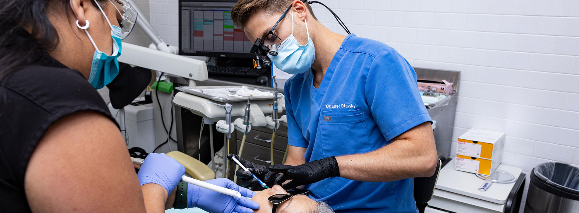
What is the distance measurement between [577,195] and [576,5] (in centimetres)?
110

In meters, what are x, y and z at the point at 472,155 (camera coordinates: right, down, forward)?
(1.13, 0.30, 2.12)

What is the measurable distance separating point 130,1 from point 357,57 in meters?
1.66

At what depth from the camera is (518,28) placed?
218cm

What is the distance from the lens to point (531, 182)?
2.02 meters

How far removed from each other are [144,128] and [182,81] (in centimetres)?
64

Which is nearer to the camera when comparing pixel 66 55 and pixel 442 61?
pixel 66 55

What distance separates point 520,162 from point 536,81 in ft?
1.86

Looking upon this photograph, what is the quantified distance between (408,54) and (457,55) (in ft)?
1.11

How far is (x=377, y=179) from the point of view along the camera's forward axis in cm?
109

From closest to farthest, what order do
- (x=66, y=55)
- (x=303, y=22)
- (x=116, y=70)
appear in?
1. (x=66, y=55)
2. (x=116, y=70)
3. (x=303, y=22)

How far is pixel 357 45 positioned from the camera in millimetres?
1246

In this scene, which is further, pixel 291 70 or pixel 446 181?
pixel 446 181

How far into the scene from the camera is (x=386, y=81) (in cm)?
108

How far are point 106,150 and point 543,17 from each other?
2.48 m

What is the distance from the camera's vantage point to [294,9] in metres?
1.27

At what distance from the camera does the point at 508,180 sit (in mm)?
2066

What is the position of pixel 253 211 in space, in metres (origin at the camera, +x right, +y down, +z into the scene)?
(-0.12, 0.36, 1.19)

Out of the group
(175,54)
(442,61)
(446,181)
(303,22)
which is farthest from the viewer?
(175,54)

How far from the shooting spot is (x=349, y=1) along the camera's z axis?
8.98ft

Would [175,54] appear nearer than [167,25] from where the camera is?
Yes

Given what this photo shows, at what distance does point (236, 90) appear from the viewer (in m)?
2.08

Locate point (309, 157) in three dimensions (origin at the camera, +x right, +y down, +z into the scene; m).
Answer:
(0.08, 0.20, 1.37)
